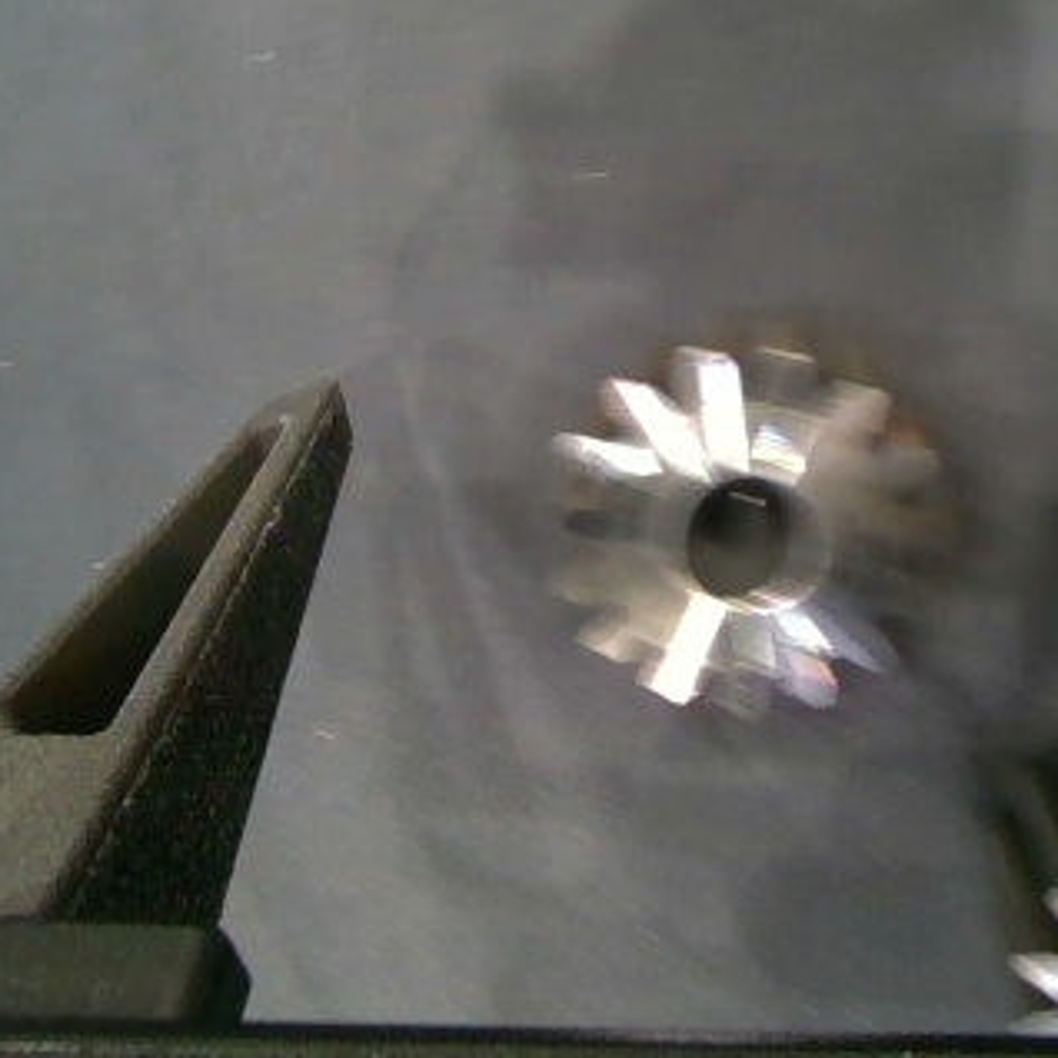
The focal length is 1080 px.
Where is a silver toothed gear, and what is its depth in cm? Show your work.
Location: (750, 487)
Opposite edges: (573, 530), (926, 530)
Span in the image = 926 - 573 = 353 px
Actual span: about 4.0 cm
Depth = focal length * actual span / span in the image = 1080 * 4.0 / 353 = 12.2 cm
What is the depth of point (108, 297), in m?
0.144
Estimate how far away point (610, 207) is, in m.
0.136
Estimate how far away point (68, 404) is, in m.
0.149
